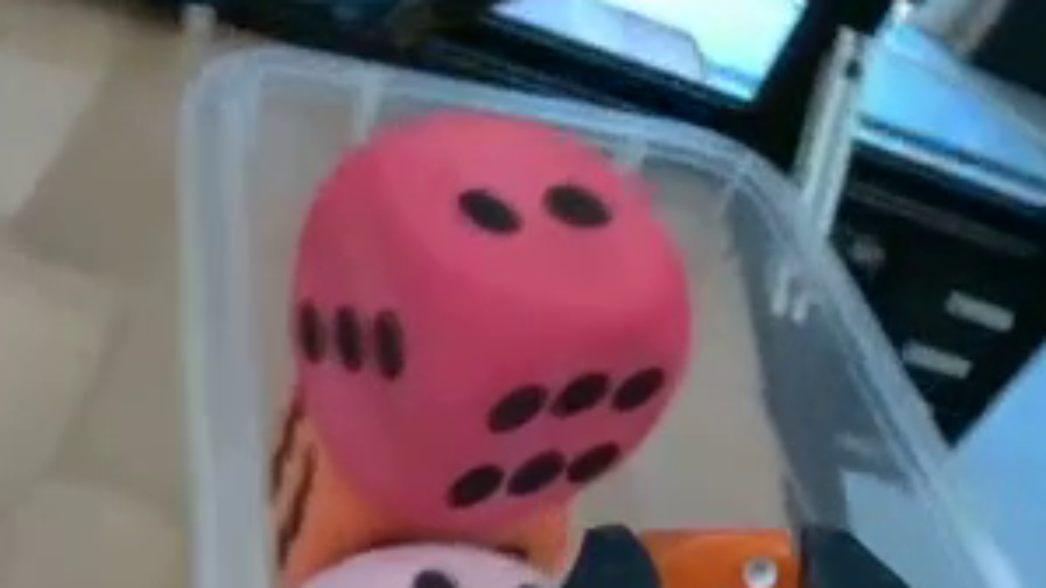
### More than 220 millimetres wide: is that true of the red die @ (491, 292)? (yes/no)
no

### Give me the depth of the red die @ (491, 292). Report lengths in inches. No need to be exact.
The camera is 10 inches from the red die @ (491, 292).

